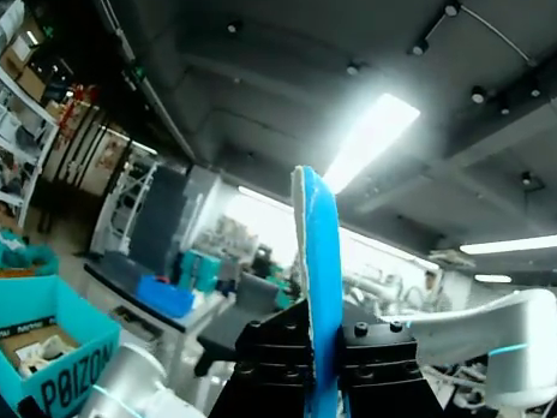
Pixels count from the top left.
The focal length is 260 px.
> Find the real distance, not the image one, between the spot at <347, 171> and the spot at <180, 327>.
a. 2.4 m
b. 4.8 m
a.
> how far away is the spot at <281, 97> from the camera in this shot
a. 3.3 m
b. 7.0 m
a.
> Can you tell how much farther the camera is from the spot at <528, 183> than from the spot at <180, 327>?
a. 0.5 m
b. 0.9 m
b.
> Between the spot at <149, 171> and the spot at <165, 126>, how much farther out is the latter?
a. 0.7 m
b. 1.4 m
a.
